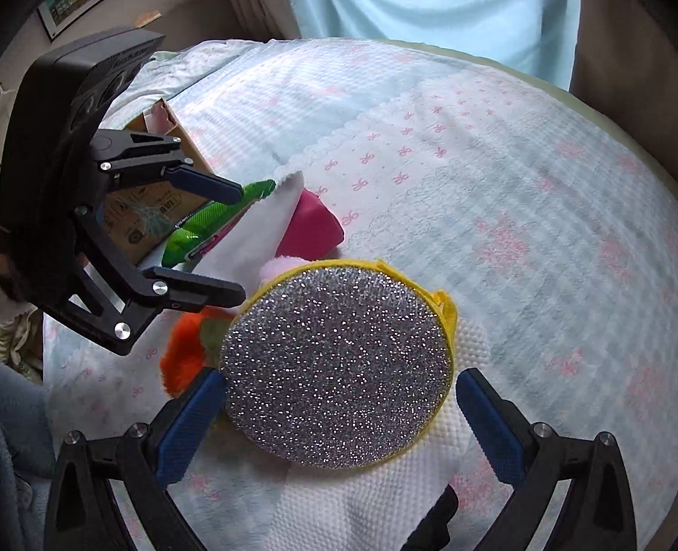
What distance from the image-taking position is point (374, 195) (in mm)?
238

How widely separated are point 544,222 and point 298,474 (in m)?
0.270

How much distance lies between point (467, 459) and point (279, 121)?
44.6 centimetres

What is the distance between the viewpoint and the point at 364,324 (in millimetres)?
117

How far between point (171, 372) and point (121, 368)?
0.142 meters

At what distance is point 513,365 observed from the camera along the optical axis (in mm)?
142

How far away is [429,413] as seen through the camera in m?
0.125

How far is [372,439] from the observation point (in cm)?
12.3

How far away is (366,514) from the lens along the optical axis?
0.114m

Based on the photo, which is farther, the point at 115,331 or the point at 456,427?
the point at 456,427

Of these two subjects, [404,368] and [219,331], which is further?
[219,331]

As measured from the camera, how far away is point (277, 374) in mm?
116

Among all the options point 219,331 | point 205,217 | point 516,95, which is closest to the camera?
point 219,331

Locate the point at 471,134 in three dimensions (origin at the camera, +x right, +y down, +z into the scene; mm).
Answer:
(149, -161, 254)

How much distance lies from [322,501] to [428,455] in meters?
0.071

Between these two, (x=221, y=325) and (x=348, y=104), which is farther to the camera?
(x=348, y=104)

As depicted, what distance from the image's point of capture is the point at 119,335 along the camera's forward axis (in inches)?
3.32

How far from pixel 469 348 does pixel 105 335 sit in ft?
0.643

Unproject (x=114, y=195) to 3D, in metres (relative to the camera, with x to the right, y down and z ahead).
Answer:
(-0.234, -0.088, 0.206)

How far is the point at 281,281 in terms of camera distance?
0.376ft

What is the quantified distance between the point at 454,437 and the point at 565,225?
0.199m

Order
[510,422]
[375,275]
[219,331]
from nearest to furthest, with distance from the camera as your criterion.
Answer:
[510,422]
[375,275]
[219,331]

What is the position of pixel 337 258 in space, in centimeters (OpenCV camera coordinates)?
(-0.1, -1.3, 21.2)
